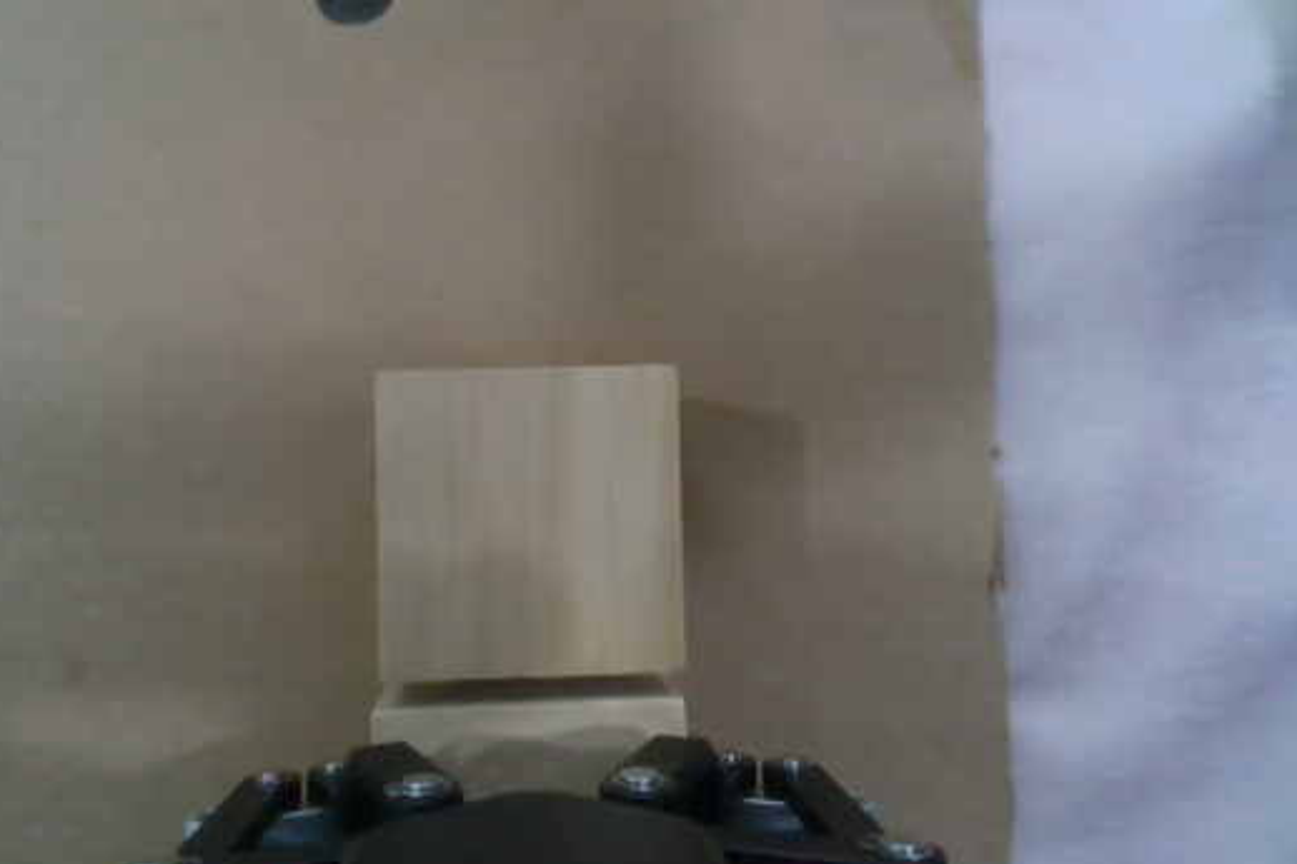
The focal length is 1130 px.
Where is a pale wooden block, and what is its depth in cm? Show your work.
Pixel: (529, 479)
Endpoints: (524, 369), (532, 676)
Apparent size = sqrt((532 - 524)**2 + (676 - 369)**2) = 307 px
Real size ~ 5.9 cm
Depth = focal length * real size / apparent size = 1130 * 5.9 / 307 = 21.7 cm
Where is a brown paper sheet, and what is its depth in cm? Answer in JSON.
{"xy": [179, 211], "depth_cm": 27.4}
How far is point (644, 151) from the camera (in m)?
0.282
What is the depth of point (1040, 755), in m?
0.288
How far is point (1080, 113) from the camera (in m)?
0.290
